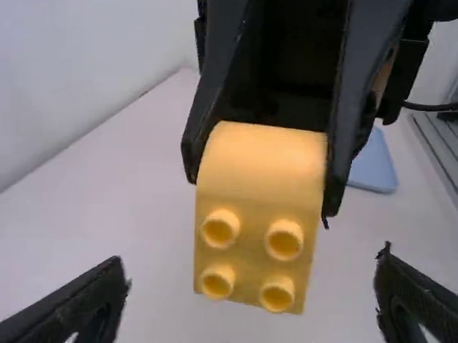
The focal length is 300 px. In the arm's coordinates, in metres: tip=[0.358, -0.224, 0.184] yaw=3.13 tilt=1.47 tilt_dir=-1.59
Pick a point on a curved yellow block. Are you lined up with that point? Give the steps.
Curved yellow block: pixel (261, 169)
Where the gripper would land if it went straight down: (250, 271)
Offset right in the picture ≈ 0.000 m
Offset up in the picture ≈ 0.001 m
Picture right, in the arm's axes = (cos(yaw), sin(yaw)) = (cos(3.13), sin(3.13)) = (-1.000, 0.012)
Picture up, in the arm's axes = (-sin(yaw), cos(yaw)) = (-0.012, -1.000)
Move = offset right * picture right + offset up * picture up = 0.000 * (-1.000, 0.012) + 0.001 * (-0.012, -1.000) = (0.000, -0.001) m
Goal = tip + move = (0.358, -0.224) + (0.000, -0.001) = (0.358, -0.225) m
Distance to move = sqrt(0.000^2 + (-0.001)^2) = 0.001 m
Lined up (within 0.02 m)? 0.001 < 0.02, so yes
